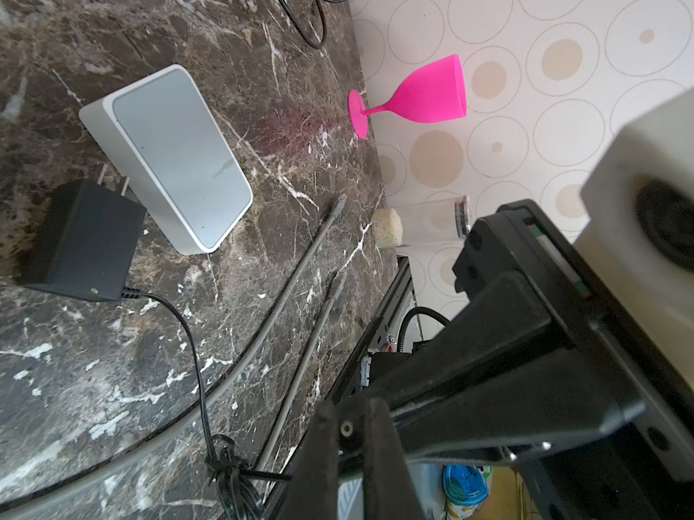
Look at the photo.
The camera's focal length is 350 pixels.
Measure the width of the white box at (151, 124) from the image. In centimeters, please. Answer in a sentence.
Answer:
The real width of the white box at (151, 124) is roughly 6.9 cm.
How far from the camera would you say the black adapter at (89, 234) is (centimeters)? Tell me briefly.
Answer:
The black adapter at (89, 234) sits 16.4 cm from the camera.
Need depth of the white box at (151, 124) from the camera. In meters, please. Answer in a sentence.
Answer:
From the lens, the white box at (151, 124) is about 0.203 m away.
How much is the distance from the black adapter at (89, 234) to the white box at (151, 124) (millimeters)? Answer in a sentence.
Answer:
The actual distance between the black adapter at (89, 234) and the white box at (151, 124) is close to 71 mm.
